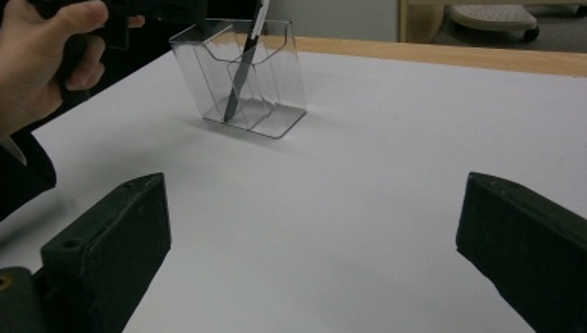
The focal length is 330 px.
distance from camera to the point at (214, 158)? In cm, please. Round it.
Around 34 cm.
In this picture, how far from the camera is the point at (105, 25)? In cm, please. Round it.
Around 27 cm.
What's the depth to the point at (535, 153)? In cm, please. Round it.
Around 27 cm.
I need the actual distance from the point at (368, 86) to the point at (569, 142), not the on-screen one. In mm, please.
Around 196 mm.
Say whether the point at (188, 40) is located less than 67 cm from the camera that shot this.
Yep.
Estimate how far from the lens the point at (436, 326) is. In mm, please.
Around 187 mm.
